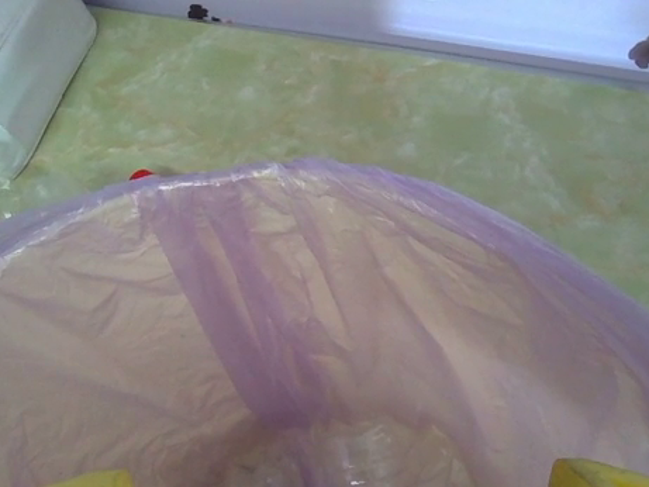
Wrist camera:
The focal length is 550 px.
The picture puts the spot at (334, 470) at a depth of 400 millimetres.
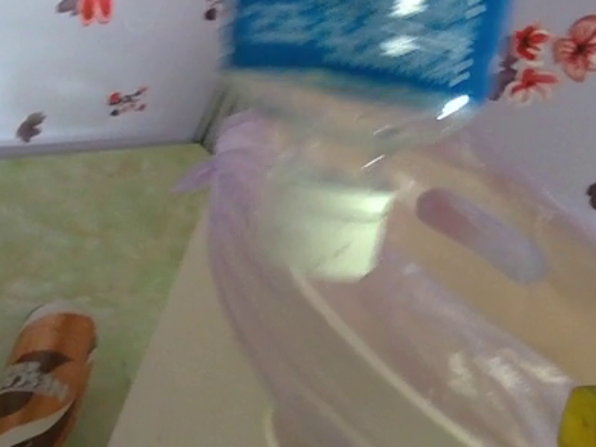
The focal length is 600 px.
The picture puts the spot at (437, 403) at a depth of 163 millimetres.
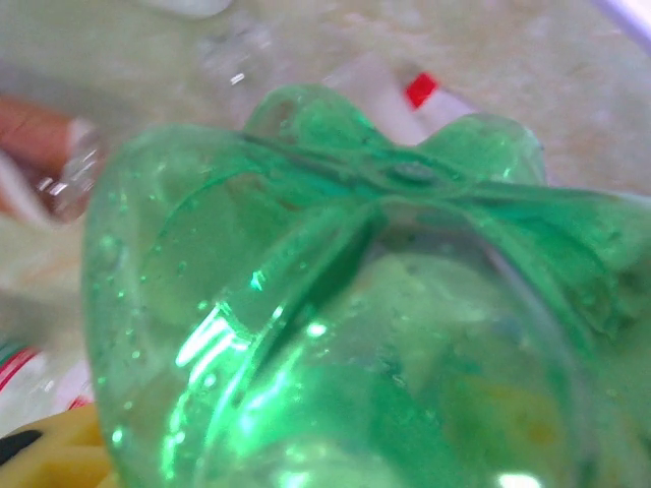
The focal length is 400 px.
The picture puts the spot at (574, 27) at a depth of 427 millimetres.
